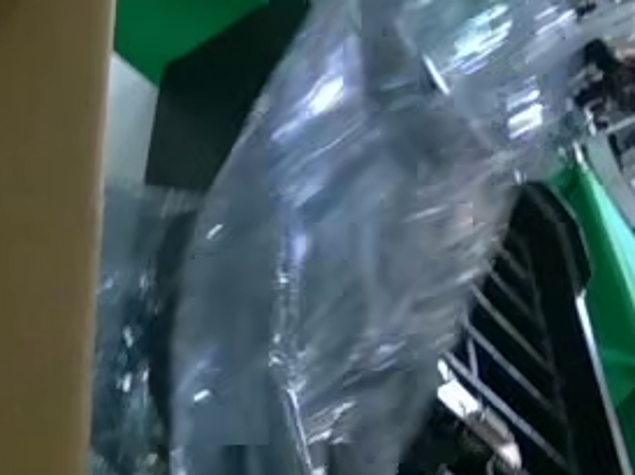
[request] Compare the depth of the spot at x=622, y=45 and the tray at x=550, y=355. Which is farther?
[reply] I think the spot at x=622, y=45.
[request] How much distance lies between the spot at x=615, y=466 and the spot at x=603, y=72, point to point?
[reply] The distance is about 20.8 ft.
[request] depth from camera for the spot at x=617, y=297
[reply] The camera is 6.0 ft from the spot at x=617, y=297.
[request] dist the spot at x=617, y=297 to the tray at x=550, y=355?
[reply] About 4.0 ft, straight-line.
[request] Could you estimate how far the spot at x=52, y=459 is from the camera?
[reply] Approximately 0.7 ft.
